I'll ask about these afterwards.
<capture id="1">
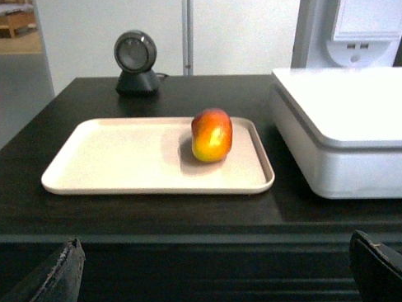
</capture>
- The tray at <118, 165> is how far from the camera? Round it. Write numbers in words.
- Forty-eight centimetres
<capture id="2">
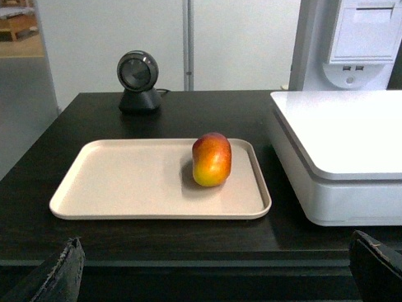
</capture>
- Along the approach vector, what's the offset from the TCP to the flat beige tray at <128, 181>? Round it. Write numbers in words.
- Thirty-five centimetres
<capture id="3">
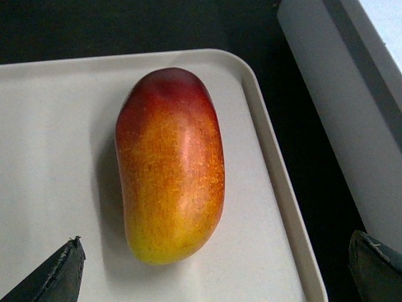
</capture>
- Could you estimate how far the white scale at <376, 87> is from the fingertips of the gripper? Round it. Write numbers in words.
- Twelve centimetres
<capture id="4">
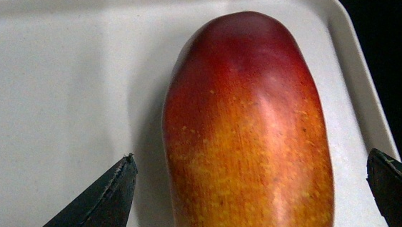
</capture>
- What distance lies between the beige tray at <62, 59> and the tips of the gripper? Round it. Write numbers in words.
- Twelve centimetres
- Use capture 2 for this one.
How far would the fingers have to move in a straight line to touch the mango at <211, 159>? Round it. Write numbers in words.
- Thirty-seven centimetres
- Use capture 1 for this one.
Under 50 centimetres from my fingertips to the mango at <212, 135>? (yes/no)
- Yes
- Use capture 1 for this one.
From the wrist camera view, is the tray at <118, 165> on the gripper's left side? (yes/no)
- Yes
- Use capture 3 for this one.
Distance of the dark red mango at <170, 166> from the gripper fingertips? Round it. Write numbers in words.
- Seven centimetres
